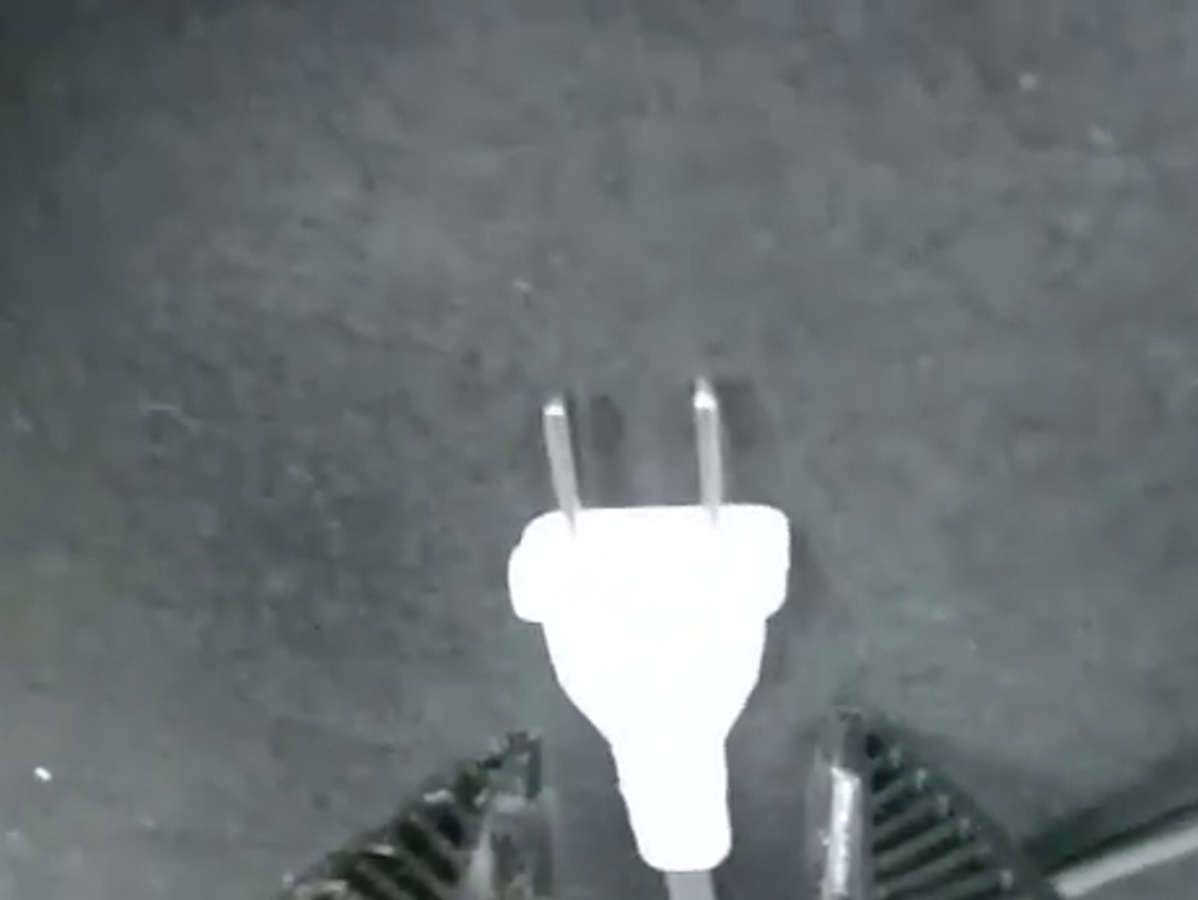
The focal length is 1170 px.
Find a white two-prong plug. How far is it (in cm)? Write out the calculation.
Location: (654, 597)
Opposite edges: (512, 589), (763, 643)
Size in pixels = sqrt((763 - 512)^2 + (643 - 589)^2) = 257 px
Real size: about 2.6 cm
Depth = focal length * real size / size in pixels = 1170 * 2.6 / 257 = 11.8 cm
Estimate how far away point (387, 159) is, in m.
0.10
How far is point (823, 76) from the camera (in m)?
0.09
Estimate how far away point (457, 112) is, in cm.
9.7
